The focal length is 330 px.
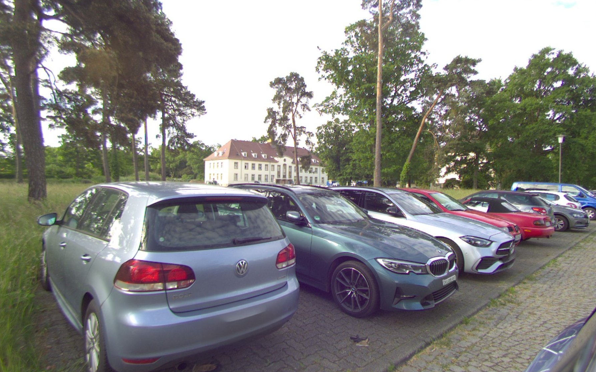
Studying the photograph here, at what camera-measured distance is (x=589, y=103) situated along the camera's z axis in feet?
201

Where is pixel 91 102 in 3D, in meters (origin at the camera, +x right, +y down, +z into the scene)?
(-6.62, -2.58, 10.37)

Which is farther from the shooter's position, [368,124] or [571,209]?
[368,124]

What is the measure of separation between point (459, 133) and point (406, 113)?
8632 millimetres

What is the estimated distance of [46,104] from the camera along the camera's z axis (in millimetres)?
8531

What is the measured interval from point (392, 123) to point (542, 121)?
28926mm

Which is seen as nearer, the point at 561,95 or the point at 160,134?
the point at 160,134

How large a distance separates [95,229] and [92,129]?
484 cm

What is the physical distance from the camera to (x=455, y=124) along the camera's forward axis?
150 feet

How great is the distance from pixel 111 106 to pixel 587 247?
1243 cm

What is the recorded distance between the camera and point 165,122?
4317 cm

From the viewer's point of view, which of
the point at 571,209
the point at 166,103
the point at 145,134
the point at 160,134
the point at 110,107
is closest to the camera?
the point at 110,107

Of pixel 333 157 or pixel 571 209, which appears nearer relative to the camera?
pixel 571 209

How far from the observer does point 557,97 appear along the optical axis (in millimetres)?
62582

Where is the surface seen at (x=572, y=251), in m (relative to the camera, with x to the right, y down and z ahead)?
(6.90, 1.59, 8.49)

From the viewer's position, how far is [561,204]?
12880 millimetres

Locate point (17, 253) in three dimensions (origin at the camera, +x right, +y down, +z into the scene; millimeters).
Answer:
(-4388, 1017, 5033)

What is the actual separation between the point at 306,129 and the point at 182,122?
74.5ft

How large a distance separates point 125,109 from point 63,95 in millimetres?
4281

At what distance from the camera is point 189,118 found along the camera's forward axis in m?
48.8

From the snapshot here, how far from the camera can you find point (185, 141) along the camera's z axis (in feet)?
155

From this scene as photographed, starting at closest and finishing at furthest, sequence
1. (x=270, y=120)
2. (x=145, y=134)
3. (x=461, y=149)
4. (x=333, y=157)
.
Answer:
1. (x=145, y=134)
2. (x=461, y=149)
3. (x=270, y=120)
4. (x=333, y=157)

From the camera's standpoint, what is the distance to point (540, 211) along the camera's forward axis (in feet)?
30.7
